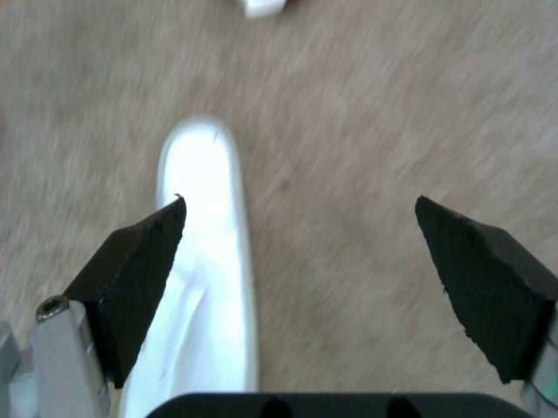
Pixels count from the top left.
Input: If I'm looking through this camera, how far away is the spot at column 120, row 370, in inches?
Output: ~2.9 inches
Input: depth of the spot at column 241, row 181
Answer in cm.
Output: ~26.8 centimeters
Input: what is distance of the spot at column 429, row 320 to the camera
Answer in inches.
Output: ~7.9 inches
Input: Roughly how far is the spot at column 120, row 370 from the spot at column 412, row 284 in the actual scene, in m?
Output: ~0.198 meters
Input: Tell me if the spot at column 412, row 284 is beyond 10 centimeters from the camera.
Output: yes
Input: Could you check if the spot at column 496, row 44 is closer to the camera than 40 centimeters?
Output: yes
